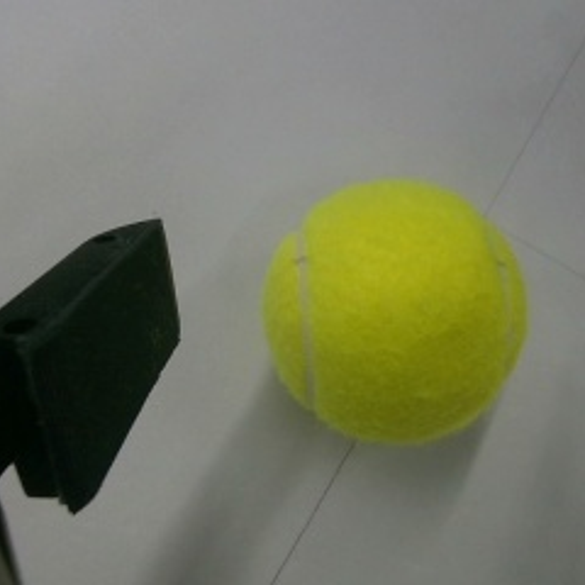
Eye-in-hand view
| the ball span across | 2.4 inches |
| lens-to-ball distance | 4.2 inches |
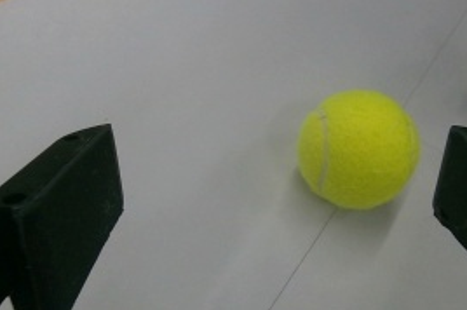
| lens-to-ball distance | 7.3 inches |
